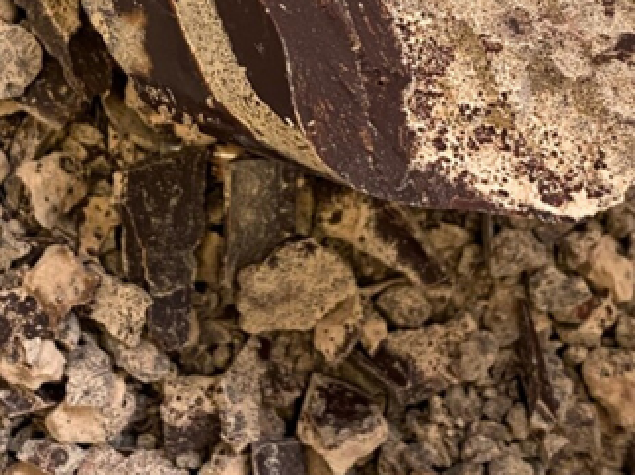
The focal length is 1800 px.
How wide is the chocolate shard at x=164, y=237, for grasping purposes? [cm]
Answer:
0.8cm
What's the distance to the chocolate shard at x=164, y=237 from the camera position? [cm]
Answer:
18.8cm
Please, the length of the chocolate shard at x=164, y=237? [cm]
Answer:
2.0cm
